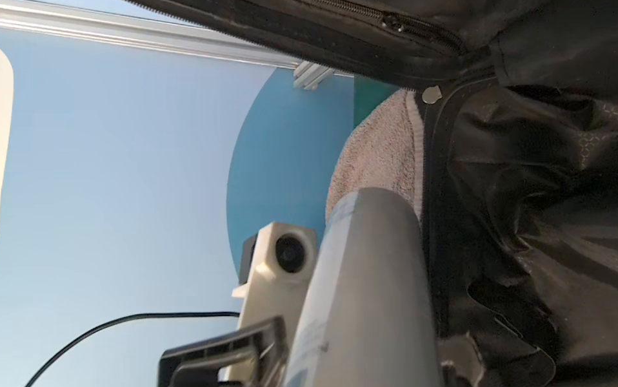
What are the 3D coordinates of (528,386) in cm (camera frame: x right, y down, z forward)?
(15.9, 12.9, 30.8)

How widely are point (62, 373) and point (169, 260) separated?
196 mm

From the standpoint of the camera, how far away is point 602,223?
25.8 cm

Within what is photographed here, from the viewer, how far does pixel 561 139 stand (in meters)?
0.282

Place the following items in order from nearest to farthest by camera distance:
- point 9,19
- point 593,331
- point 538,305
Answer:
point 593,331
point 538,305
point 9,19

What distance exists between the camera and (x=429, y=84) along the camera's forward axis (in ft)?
0.995

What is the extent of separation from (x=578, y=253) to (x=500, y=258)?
5.5cm

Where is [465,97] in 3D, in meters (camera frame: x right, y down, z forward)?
(0.111, -0.063, 0.293)

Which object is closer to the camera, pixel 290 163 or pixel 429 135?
pixel 429 135

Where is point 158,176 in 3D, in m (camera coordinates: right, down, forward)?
(-0.232, -0.029, 0.703)

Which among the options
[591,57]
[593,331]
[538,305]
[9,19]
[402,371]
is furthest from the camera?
[9,19]

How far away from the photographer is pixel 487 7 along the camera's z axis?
23.9 centimetres

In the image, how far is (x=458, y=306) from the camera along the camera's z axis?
12.17 inches

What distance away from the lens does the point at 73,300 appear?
66.7 centimetres

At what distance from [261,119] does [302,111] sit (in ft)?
0.247

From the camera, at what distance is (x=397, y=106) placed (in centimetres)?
48.2

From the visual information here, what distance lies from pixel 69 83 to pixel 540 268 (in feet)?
2.200

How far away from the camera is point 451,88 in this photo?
0.294m

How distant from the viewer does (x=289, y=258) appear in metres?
0.240

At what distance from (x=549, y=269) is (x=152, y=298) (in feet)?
1.886

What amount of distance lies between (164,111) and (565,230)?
604 mm

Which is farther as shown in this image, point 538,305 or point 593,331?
point 538,305
